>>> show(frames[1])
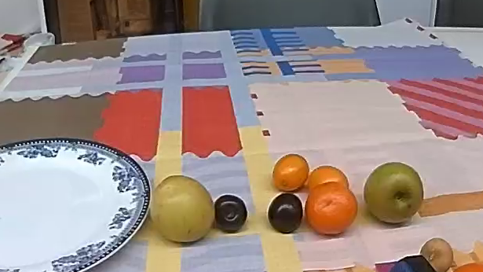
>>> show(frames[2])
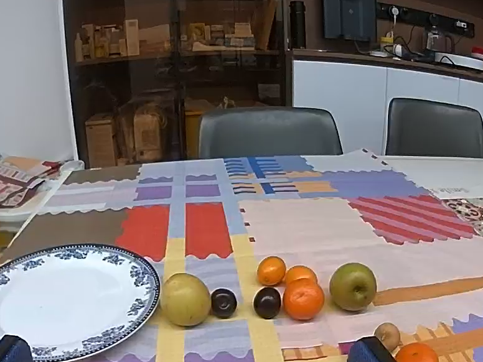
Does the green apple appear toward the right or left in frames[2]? right
